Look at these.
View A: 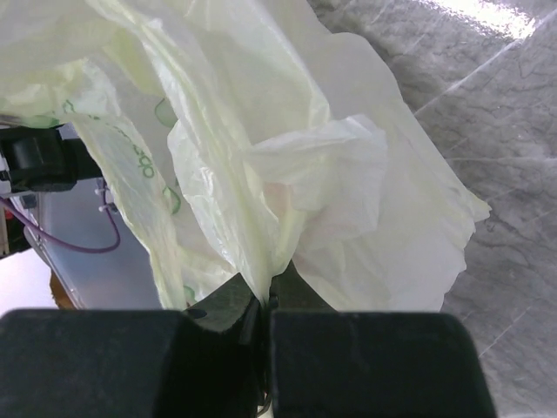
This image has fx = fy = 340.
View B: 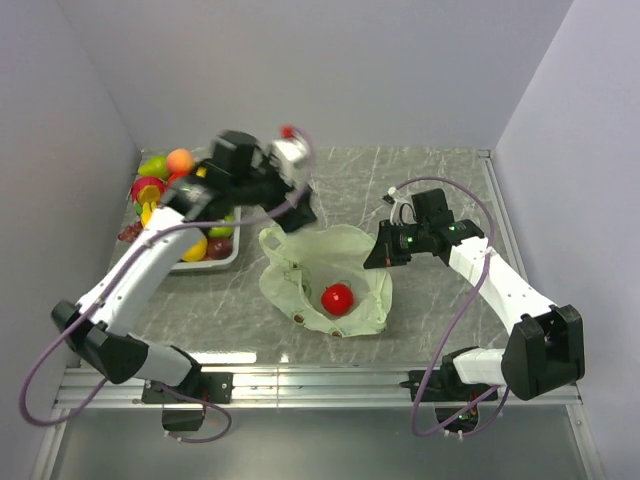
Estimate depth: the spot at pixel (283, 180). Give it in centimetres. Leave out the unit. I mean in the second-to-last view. 13.1
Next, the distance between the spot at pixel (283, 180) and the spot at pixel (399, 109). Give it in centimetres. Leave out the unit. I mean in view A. 14.1
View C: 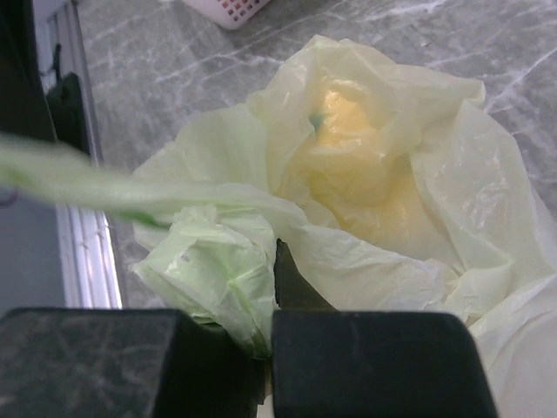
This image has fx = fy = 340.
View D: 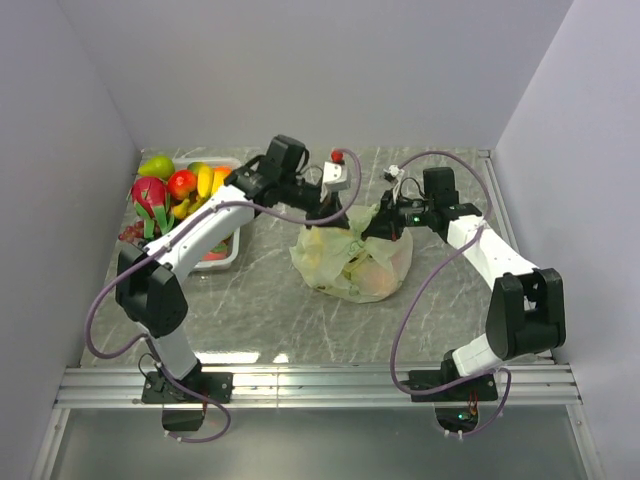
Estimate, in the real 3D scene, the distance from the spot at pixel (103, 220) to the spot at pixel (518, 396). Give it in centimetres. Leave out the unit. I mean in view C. 46.5
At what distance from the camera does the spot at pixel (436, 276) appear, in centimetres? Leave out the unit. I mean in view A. 23.2
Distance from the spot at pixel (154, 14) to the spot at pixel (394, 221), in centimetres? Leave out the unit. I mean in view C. 50.2
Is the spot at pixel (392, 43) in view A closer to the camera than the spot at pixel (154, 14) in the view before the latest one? Yes
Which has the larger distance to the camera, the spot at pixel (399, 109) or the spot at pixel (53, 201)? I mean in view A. spot at pixel (53, 201)
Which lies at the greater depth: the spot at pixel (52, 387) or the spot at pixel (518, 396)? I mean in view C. spot at pixel (518, 396)
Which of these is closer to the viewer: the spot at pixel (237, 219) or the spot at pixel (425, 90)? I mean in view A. spot at pixel (237, 219)
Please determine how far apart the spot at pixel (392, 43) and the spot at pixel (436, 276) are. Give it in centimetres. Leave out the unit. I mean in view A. 16.5
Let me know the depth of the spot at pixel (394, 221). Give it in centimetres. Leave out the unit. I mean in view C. 24.1
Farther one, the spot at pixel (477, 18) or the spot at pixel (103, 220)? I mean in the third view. spot at pixel (103, 220)
